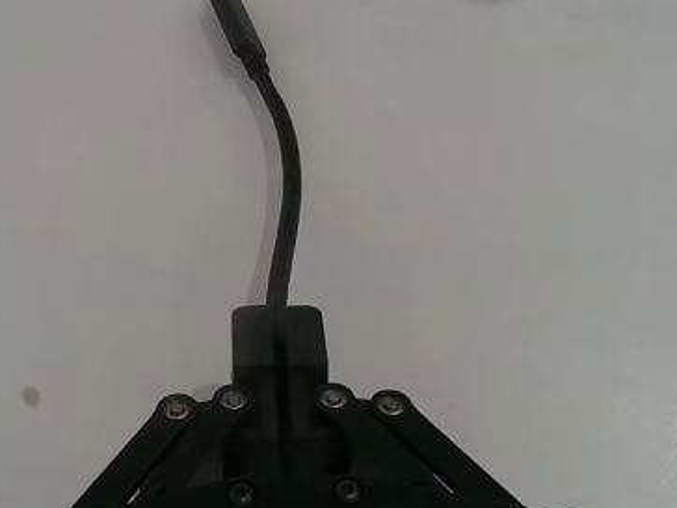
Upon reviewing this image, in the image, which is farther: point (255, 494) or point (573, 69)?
point (573, 69)

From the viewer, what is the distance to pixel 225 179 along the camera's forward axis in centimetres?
22.7

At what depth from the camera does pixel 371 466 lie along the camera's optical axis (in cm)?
13.8

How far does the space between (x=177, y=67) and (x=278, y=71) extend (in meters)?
0.036

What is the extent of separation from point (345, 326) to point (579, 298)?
6.2 cm

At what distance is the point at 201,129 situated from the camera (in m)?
0.236

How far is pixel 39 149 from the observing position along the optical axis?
238 mm

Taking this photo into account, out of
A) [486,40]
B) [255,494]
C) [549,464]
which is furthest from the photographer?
[486,40]

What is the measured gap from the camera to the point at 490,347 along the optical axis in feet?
0.639

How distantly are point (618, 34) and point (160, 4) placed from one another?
152mm

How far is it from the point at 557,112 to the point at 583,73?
0.65 inches

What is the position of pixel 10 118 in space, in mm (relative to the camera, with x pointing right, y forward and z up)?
(-114, 245, 47)

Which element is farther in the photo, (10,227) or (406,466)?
(10,227)

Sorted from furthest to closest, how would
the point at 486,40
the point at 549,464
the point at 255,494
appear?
1. the point at 486,40
2. the point at 549,464
3. the point at 255,494

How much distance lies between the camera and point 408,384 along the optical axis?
19.0cm

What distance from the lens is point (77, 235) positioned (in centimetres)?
22.4

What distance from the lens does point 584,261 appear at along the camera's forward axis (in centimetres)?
20.4

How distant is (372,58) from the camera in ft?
0.796

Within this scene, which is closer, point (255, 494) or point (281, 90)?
point (255, 494)

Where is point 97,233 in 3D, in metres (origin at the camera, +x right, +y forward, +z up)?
(-0.075, 0.223, 0.007)

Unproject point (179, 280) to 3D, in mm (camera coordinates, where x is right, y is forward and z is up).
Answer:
(-47, 214, -8)

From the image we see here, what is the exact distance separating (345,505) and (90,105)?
0.184 meters

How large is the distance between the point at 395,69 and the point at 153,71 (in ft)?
0.268
